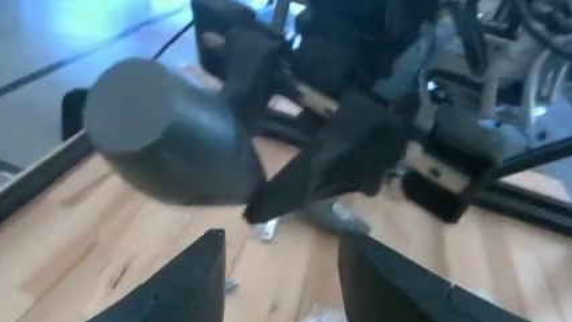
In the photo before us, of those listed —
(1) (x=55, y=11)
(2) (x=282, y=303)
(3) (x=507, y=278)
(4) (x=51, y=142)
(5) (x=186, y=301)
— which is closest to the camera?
(5) (x=186, y=301)

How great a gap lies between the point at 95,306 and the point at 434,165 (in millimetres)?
329

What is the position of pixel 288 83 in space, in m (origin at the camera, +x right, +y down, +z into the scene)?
(0.001, -0.042, 0.238)

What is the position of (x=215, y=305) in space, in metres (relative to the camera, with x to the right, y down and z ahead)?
(-0.014, 0.028, 0.083)

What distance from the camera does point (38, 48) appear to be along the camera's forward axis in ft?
8.87

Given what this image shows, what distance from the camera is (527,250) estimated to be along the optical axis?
2.041 ft

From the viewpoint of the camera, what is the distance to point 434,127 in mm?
203

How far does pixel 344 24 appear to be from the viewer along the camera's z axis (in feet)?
0.73

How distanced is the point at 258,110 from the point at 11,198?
1.189 feet

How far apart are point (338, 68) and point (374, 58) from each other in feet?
0.06

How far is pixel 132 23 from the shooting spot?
135.27 inches

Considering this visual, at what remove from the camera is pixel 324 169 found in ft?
0.64

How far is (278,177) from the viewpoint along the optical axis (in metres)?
0.19

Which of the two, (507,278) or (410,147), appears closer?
(410,147)

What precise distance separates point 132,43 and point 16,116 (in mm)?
1274

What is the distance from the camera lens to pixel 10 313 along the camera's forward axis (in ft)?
1.17

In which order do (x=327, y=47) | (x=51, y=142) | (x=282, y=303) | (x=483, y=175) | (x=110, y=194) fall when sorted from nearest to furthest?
(x=483, y=175)
(x=327, y=47)
(x=282, y=303)
(x=110, y=194)
(x=51, y=142)

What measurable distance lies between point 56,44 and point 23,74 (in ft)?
1.66

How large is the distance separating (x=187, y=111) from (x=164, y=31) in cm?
361.7

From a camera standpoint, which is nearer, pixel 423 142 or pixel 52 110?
pixel 423 142

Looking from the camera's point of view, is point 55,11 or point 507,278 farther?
point 55,11

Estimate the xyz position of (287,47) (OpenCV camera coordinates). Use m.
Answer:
(0.000, -0.061, 0.236)

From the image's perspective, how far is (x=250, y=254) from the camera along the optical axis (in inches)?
19.19
